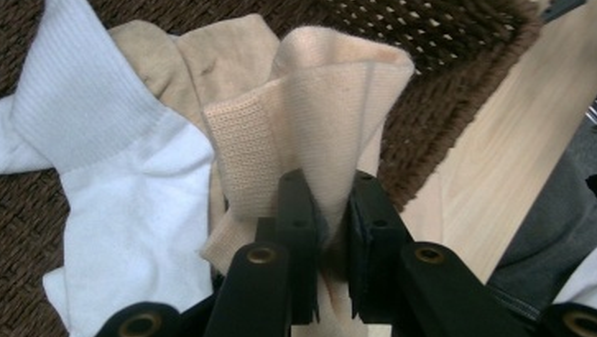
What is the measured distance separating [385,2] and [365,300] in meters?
0.195

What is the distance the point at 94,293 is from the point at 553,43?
42.6 cm

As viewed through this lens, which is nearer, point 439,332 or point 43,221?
point 439,332

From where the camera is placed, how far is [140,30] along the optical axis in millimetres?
202

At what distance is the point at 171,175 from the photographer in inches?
8.40

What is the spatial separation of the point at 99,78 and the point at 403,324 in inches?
7.49

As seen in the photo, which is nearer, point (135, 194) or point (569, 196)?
point (135, 194)

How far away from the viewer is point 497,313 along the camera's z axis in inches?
2.21

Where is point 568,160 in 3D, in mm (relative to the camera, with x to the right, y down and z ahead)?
(306, -9, 409)

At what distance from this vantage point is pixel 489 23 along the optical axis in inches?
7.27

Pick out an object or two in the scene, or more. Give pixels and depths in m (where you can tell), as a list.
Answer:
- white sock (114, 194): 0.202 m
- peach ribbed sock (329, 102)

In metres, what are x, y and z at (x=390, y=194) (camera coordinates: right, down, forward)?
(0.041, 0.012, 0.160)

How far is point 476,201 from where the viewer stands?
302 mm

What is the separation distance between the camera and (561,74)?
342 millimetres

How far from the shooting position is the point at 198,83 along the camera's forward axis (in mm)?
216

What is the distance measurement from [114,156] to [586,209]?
473 mm

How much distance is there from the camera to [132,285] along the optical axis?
19.6 centimetres
